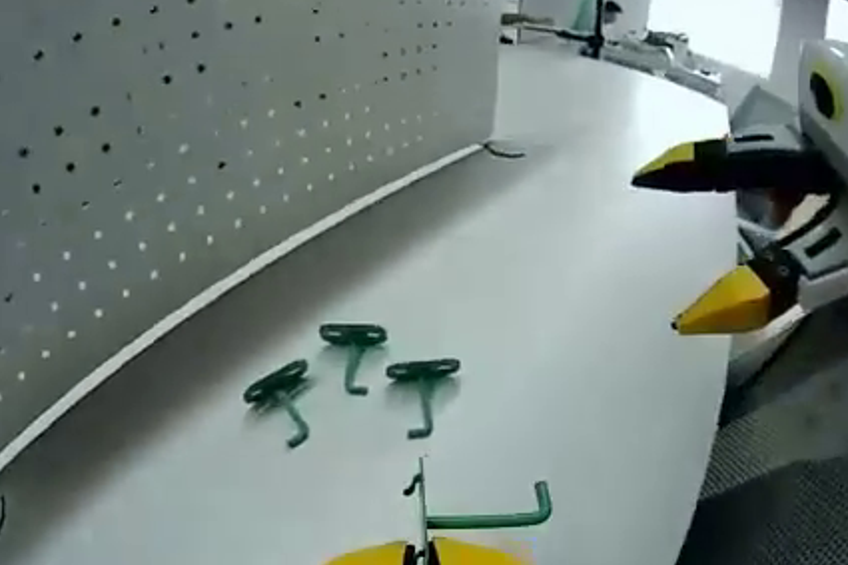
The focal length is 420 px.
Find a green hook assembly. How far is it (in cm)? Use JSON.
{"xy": [278, 388], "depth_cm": 24.7}
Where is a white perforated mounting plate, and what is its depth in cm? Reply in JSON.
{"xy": [132, 64], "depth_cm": 17.1}
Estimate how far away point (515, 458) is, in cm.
22.4
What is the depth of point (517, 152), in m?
0.516
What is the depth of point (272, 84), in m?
0.260
